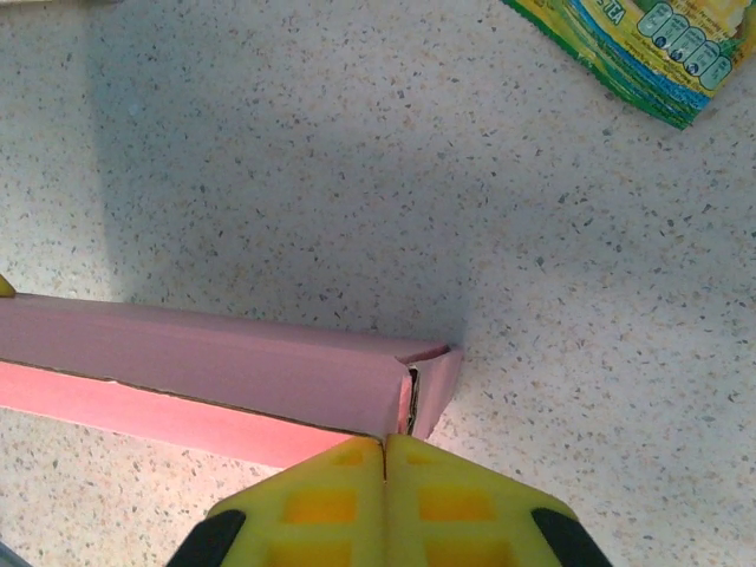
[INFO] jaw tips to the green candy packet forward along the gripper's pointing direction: 0.142 m
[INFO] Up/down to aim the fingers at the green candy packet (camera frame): up
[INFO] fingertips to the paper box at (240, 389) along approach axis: 0.014 m
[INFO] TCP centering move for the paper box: 0.032 m left, then 0.007 m up
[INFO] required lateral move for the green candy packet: right
